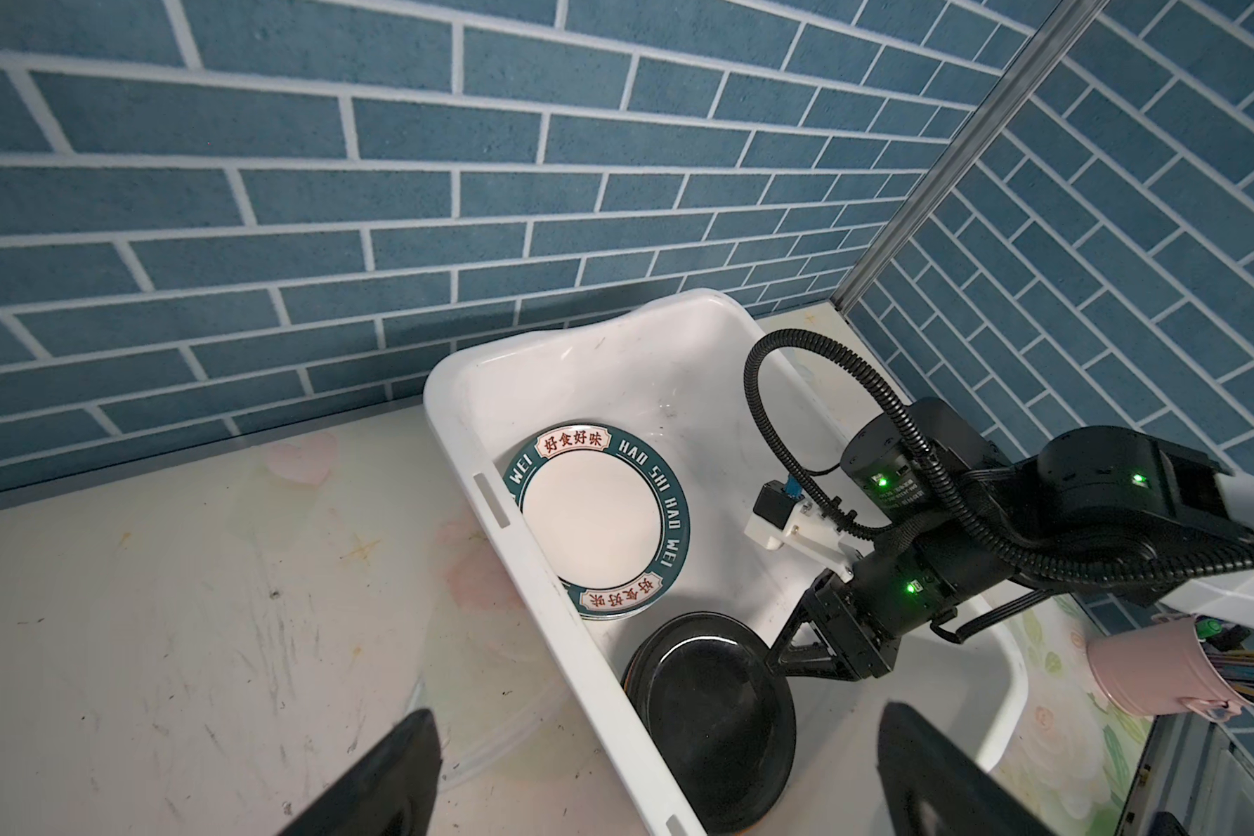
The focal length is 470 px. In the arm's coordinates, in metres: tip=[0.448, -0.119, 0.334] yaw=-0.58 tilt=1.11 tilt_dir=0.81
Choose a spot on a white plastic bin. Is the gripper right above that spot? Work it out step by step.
White plastic bin: at (467, 445)
Going straight down, the gripper lands at: (500, 790)
Error right in the image ≈ -0.064 m
Error up in the image ≈ 0.166 m
Image right, in the arm's axes = (cos(yaw), sin(yaw)) = (cos(-0.58), sin(-0.58)) = (0.836, -0.548)
Image up, in the arm's axes = (-sin(yaw), cos(yaw)) = (0.548, 0.836)
Move = error right * image right + error up * image up = -0.064 * (0.836, -0.548) + 0.166 * (0.548, 0.836) = (0.037, 0.174) m
Goal = tip + move = (0.448, -0.119) + (0.037, 0.174) = (0.485, 0.055) m
Distance to move = sqrt(0.037^2 + 0.174^2) = 0.178 m
Lined up (within 0.02 m)? 0.178 >= 0.02, so no
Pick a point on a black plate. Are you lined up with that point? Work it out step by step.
Black plate: at (718, 715)
Going straight down, the gripper lands at: (500, 790)
Error right in the image ≈ 0.163 m
Error up in the image ≈ 0.047 m
Image right, in the arm's axes = (cos(yaw), sin(yaw)) = (cos(-0.58), sin(-0.58)) = (0.836, -0.548)
Image up, in the arm's axes = (-sin(yaw), cos(yaw)) = (0.548, 0.836)
Move = error right * image right + error up * image up = 0.163 * (0.836, -0.548) + 0.047 * (0.548, 0.836) = (0.162, -0.050) m
Goal = tip + move = (0.448, -0.119) + (0.162, -0.050) = (0.610, -0.169) m
Distance to move = sqrt(0.162^2 + (-0.050)^2) = 0.170 m
Lined up (within 0.02 m)? 0.170 >= 0.02, so no
